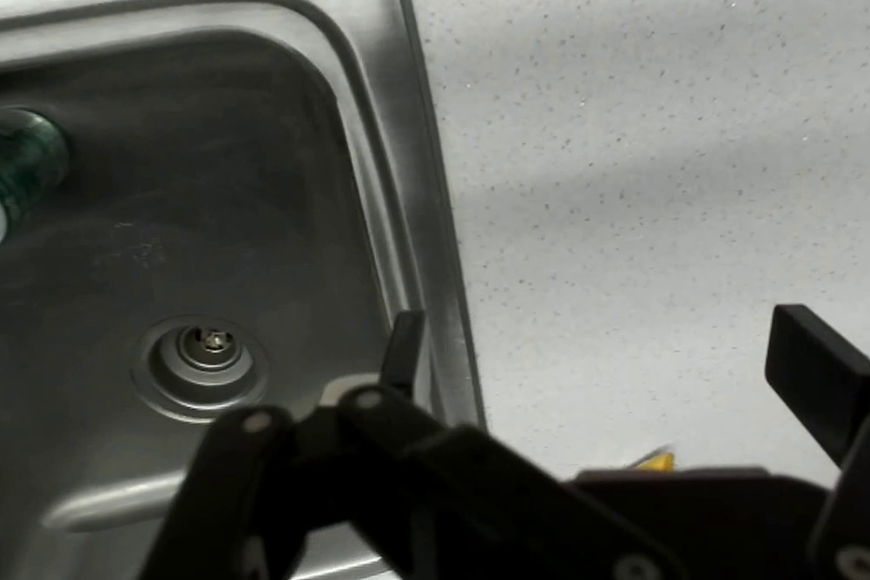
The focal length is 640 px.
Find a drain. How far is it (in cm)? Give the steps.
Position in the image: (201, 365)
Opposite edges: (132, 369), (266, 369)
Apparent span = 266 - 132 = 134 px
Real span ≈ 11.2 cm
Distance = focal length × real span / apparent span = 640 × 11.2 / 134 = 53.5 cm
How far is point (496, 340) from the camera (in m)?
0.436
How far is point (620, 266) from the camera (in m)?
0.422
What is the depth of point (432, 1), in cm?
32.3
